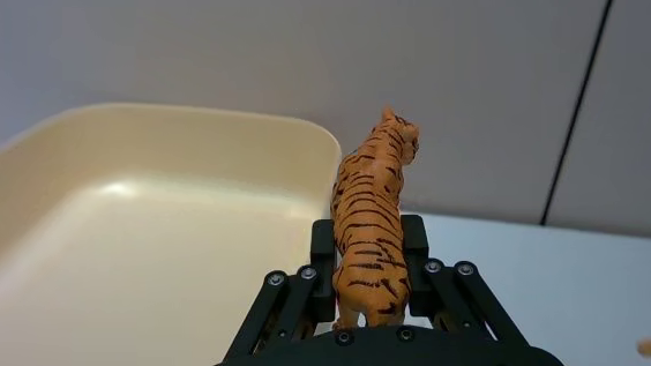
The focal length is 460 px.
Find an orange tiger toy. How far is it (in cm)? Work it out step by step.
Position in the image: (375, 195)
Edges: (331, 216), (401, 220)
Apparent size = √((401 − 331)² + (220 − 216)²) = 70 px
Real size ≈ 2.5 cm
Distance from the camera = focal length × real size / apparent size = 460 × 2.5 / 70 = 16.4 cm
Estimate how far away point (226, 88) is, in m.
0.371
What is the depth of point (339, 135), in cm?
37.7
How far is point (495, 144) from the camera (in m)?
0.357
